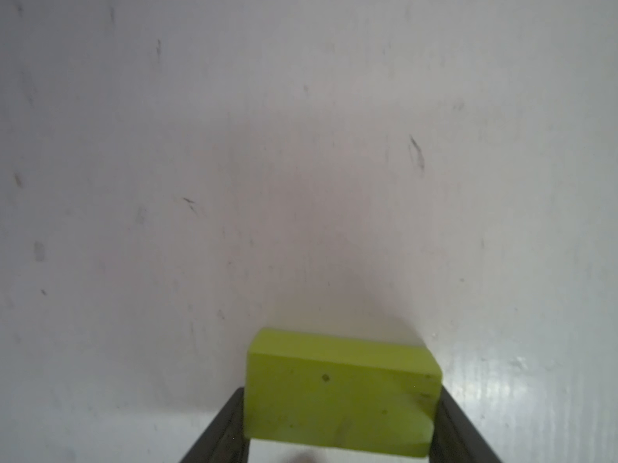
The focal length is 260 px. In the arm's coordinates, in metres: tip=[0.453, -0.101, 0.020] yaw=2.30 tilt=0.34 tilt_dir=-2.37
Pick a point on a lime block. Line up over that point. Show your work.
Lime block: at (341, 393)
Where the gripper would land: (323, 393)
Offset right in the picture ≈ 0.006 m
Offset up in the picture ≈ 0.012 m
Picture right, in the arm's axes = (cos(yaw), sin(yaw)) = (cos(2.30), sin(2.30)) = (-0.666, 0.746)
Picture up, in the arm's axes = (-sin(yaw), cos(yaw)) = (-0.746, -0.666)
Move = offset right × picture right + offset up × picture up = 0.006 × (-0.666, 0.746) + 0.012 × (-0.746, -0.666) = (-0.013, -0.004) m
Goal = tip + move = (0.453, -0.101) + (-0.013, -0.004) = (0.440, -0.105) m
Length of the move = √((-0.013)² + (-0.004)²) = 0.014 m
Lined up before moving (within 0.02 m)? 0.014 < 0.02, so yes
